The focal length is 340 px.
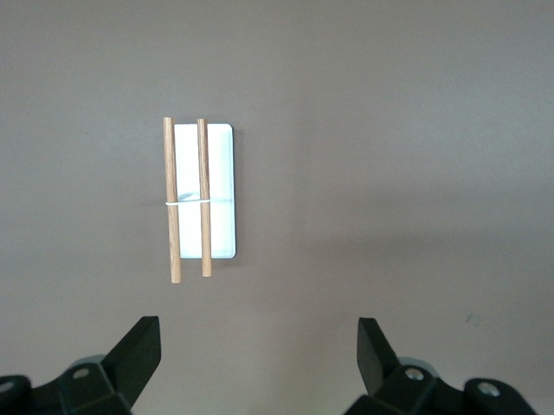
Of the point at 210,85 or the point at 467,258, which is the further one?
the point at 467,258

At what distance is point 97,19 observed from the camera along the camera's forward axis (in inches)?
22.42

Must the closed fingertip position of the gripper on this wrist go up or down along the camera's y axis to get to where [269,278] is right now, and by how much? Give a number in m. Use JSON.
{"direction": "down", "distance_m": 0.065}

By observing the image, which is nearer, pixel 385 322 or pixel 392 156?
pixel 392 156

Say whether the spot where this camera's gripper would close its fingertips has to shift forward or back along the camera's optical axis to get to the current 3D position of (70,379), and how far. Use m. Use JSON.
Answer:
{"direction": "back", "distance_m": 0.060}

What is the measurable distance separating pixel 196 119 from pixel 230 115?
0.203ft

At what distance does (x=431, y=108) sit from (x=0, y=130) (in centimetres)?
76.9

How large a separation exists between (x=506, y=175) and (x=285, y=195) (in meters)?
0.402

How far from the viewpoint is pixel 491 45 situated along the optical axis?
1.868 feet

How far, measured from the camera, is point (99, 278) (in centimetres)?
63.7

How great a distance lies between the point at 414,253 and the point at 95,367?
60.3cm

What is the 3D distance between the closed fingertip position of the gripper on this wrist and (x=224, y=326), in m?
0.519

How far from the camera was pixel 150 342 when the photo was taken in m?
0.142

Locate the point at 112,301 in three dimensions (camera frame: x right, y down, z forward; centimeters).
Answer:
(-32.3, 17.4, 64.3)

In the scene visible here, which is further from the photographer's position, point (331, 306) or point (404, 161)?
point (331, 306)

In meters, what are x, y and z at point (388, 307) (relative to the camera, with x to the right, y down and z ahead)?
(0.207, 0.184, 0.639)

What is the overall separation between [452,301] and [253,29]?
0.615 metres

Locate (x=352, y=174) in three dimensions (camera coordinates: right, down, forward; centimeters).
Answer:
(13.1, -6.7, 60.4)

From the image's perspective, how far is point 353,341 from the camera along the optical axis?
65.0 cm

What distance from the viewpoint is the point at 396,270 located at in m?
0.628

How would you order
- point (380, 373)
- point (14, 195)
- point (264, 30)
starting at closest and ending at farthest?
1. point (380, 373)
2. point (264, 30)
3. point (14, 195)

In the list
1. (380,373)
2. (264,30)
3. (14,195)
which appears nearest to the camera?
(380,373)

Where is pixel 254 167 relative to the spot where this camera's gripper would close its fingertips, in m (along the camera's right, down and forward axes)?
(-0.034, -0.141, 0.439)

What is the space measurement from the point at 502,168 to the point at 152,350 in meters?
0.658

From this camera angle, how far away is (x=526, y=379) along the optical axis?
0.657m

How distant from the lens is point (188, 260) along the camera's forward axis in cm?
63.1

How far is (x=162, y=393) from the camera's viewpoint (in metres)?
0.670
